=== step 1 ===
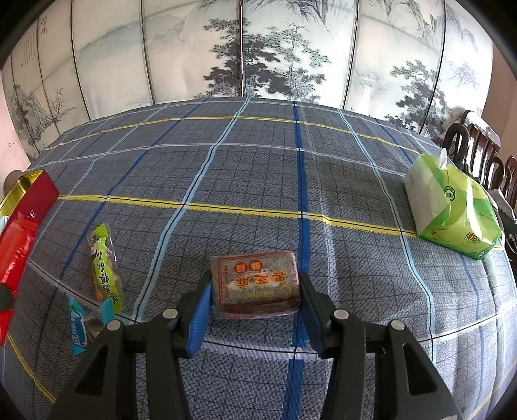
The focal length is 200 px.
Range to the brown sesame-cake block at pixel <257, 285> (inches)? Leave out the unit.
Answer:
4.0
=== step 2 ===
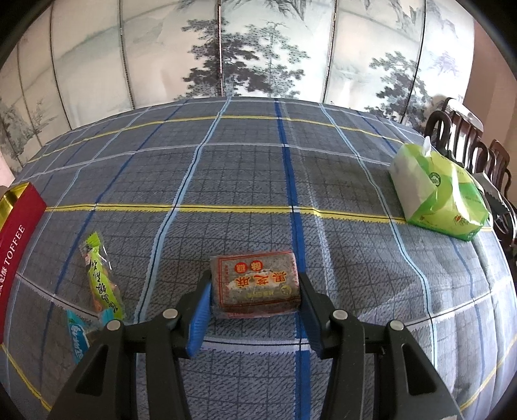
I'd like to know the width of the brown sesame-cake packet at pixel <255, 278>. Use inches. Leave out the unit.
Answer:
1.8
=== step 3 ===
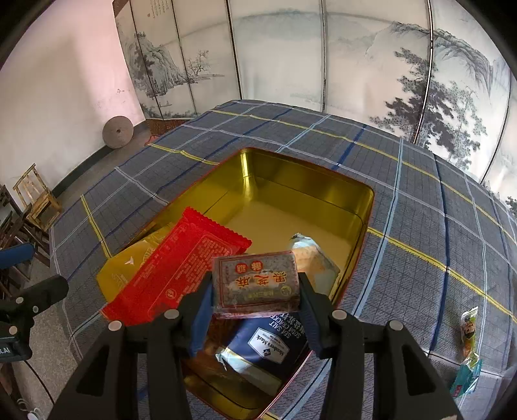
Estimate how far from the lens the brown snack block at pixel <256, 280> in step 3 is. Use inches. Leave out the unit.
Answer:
4.1
